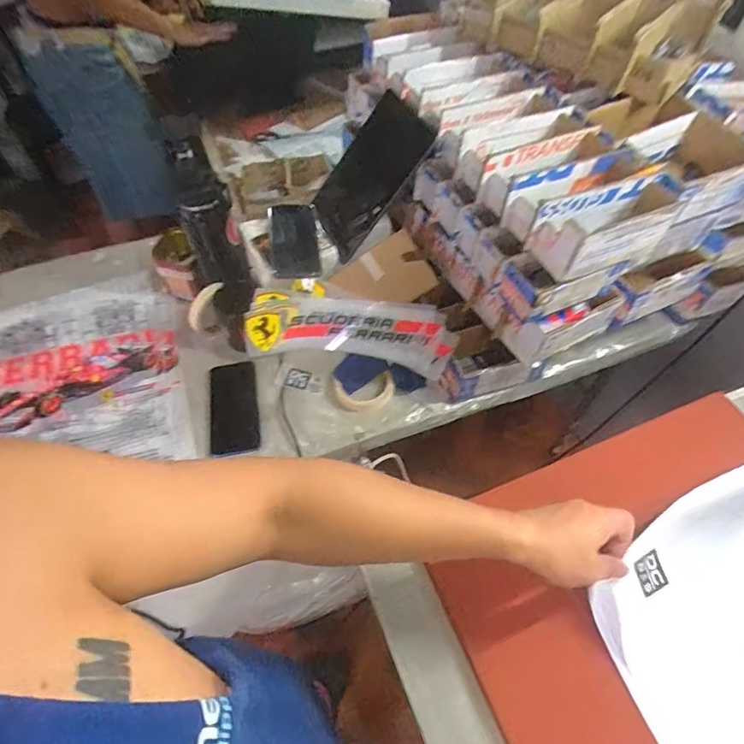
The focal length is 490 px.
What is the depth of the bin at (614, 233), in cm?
63.4
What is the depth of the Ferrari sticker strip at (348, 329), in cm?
84.0
